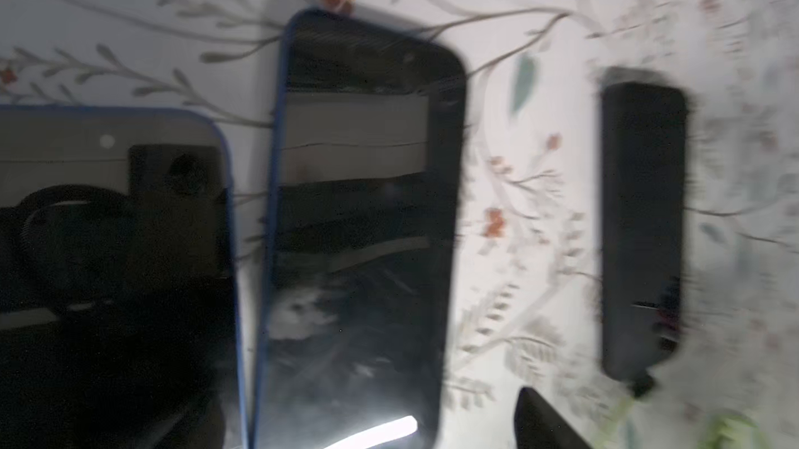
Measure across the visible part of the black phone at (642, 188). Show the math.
Real size ≈ 16.1 cm
Endpoints: (641, 379), (644, 71)
Apparent size = √((644 − 641)² + (379 − 71)²) = 308 px
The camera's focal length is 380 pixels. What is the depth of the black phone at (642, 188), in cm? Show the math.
Distance from the camera = focal length × real size / apparent size = 380 × 16.1 / 308 = 19.9 cm
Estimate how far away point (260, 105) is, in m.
0.117
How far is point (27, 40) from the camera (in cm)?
9.2
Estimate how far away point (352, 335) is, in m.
0.125
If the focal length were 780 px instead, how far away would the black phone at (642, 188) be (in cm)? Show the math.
Distance from the camera = focal length × real size / apparent size = 780 × 16.1 / 308 = 40.8 cm
